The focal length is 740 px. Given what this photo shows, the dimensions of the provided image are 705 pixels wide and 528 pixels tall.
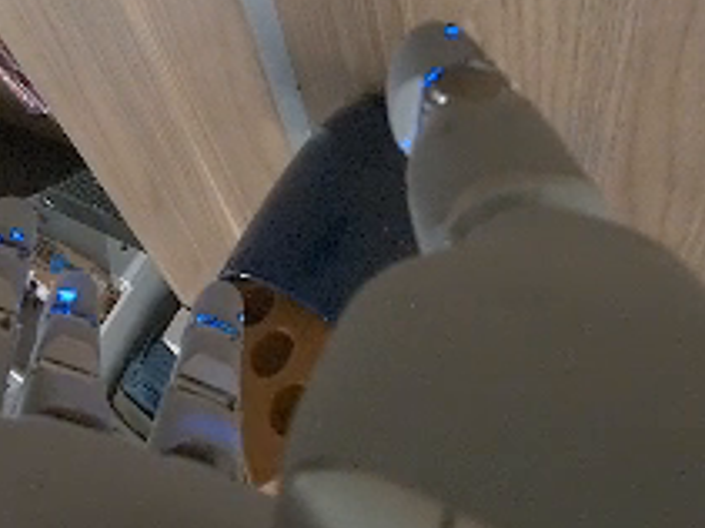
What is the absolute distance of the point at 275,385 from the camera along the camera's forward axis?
0.309 meters

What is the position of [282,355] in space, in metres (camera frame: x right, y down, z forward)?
(-0.034, 0.037, 0.328)

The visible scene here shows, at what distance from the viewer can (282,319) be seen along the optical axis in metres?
0.324

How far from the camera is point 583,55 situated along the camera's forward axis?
0.282 meters

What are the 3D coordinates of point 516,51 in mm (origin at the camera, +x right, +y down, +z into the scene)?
(58, -75, 295)

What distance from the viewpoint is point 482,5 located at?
11.13 inches

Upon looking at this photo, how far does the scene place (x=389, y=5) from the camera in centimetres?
30.4

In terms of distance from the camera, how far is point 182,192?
0.596 m

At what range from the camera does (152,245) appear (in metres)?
0.783

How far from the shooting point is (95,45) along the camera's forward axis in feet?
1.502

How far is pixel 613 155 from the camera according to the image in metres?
0.318

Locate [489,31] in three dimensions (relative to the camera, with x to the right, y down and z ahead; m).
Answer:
(0.048, -0.082, 0.293)
